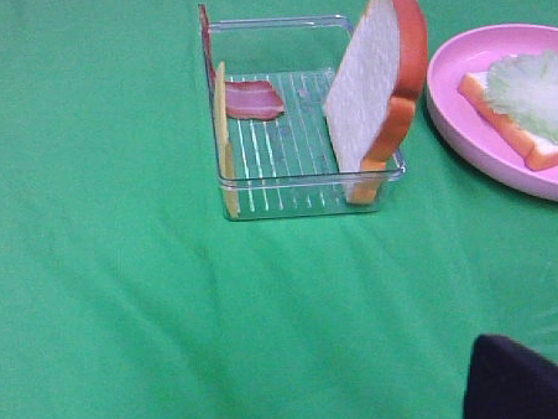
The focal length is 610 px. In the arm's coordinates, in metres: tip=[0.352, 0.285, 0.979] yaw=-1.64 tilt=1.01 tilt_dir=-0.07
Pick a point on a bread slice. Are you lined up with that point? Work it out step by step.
Bread slice: pixel (377, 83)
Spot straight below the gripper: below the image
Offset right in the image ≈ 0.111 m
Offset up in the image ≈ 0.279 m
Image right, in the arm's axes = (cos(yaw), sin(yaw)) = (cos(-1.64), sin(-1.64)) = (-0.069, -0.998)
Image up, in the arm's axes = (-sin(yaw), cos(yaw)) = (0.998, -0.069)
Move = offset right * image right + offset up * image up = 0.111 * (-0.069, -0.998) + 0.279 * (0.998, -0.069) = (0.271, -0.130) m
New position = tip + move = (0.352, 0.285) + (0.271, -0.130) = (0.623, 0.155) m
Length of the move = sqrt(0.271^2 + (-0.130)^2) = 0.301 m
Lined up (within 0.02 m)? 0.301 >= 0.02, so no
